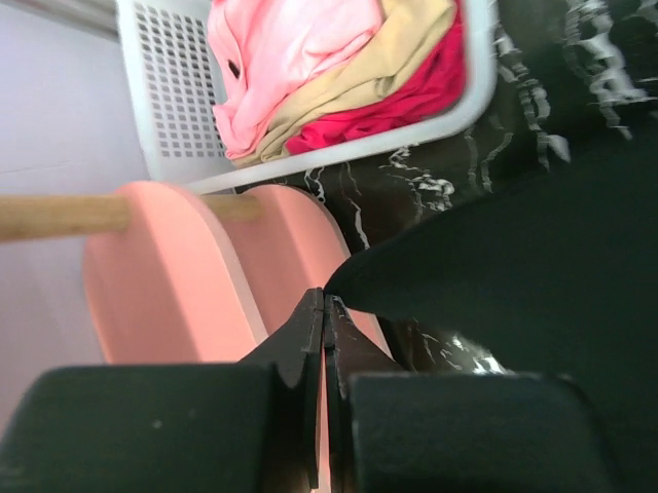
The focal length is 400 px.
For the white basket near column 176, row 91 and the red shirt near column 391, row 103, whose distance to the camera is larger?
The white basket.
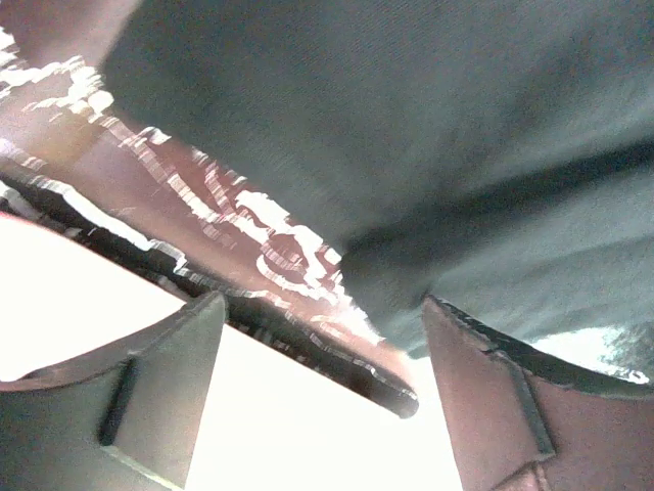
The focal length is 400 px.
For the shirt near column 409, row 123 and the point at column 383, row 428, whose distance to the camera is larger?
The point at column 383, row 428.
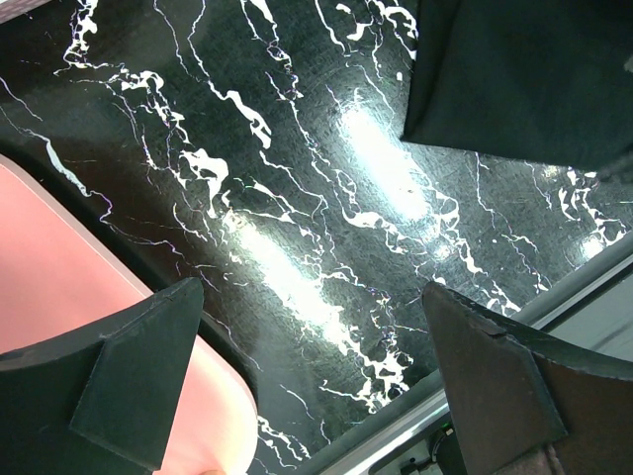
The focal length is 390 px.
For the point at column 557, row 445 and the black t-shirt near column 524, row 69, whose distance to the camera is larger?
The black t-shirt near column 524, row 69.
